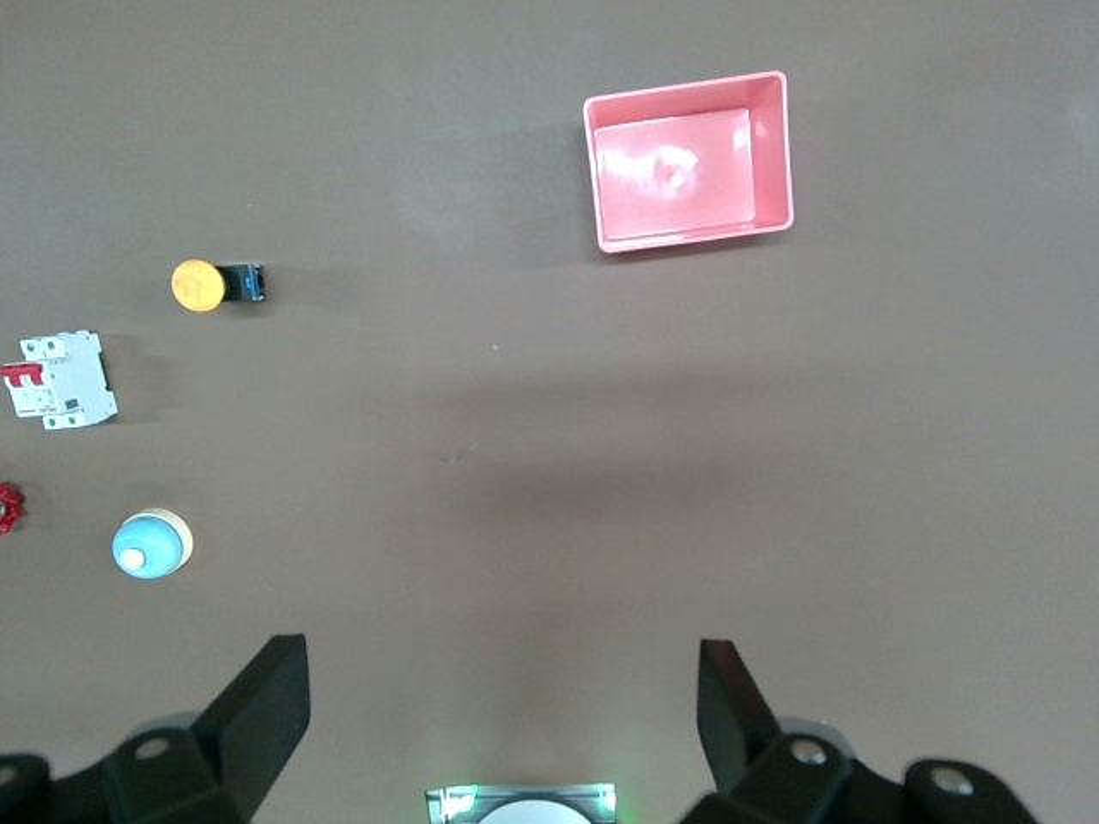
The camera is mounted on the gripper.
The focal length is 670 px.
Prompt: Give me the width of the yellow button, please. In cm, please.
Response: 4.0 centimeters

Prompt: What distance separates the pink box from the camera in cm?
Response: 54.0 centimeters

